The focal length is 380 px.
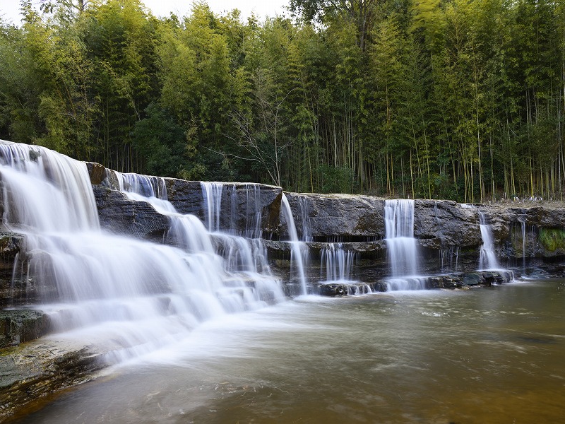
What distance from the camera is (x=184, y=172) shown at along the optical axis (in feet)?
56.2

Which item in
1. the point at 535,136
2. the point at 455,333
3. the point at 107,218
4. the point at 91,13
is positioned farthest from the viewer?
the point at 91,13

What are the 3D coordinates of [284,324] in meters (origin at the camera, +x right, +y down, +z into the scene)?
(0.03, 1.87, 6.36)

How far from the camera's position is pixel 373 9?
61.4 ft

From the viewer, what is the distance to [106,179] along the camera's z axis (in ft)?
27.2

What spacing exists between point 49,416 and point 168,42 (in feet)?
58.7

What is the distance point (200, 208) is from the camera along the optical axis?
955cm

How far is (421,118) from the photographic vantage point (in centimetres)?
1574

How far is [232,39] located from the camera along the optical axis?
20.5 metres

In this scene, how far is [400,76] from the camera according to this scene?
1625 centimetres

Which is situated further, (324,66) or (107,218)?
(324,66)

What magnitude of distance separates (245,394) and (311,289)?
6041mm

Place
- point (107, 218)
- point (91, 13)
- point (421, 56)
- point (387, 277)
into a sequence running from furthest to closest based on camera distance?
point (91, 13) → point (421, 56) → point (387, 277) → point (107, 218)

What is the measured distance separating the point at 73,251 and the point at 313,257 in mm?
5867

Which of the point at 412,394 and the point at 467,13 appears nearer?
the point at 412,394

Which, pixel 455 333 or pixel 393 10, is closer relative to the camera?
pixel 455 333

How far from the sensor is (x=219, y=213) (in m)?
9.72

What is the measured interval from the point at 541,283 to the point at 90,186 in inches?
469

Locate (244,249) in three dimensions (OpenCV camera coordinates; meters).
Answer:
(-0.91, 0.91, 9.16)

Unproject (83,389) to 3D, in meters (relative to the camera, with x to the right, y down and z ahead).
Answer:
(-1.92, 1.71, 3.65)

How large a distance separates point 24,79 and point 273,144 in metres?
11.7

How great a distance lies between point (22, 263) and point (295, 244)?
241 inches

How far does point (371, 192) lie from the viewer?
18.3 metres
